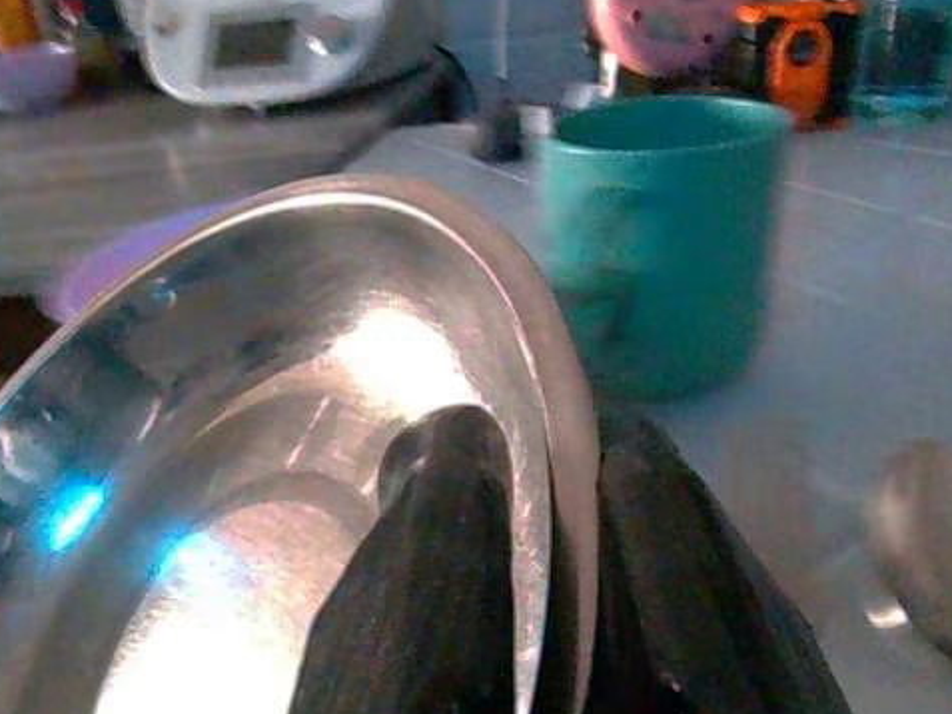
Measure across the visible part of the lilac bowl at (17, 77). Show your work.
True size ≈ 7.6 cm
Endpoints: (12, 50), (24, 113)
Size in the image = sqrt((24 - 12)^2 + (113 - 50)^2) = 64 px
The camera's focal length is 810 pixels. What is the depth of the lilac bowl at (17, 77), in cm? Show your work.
Distance = focal length * true size / size in the image = 810 * 7.6 / 64 = 96.2 cm
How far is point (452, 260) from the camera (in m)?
0.12
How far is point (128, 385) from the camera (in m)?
0.18
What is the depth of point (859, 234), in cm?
39.5
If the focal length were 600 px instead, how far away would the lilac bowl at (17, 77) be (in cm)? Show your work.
Distance = focal length * true size / size in the image = 600 * 7.6 / 64 = 71.2 cm
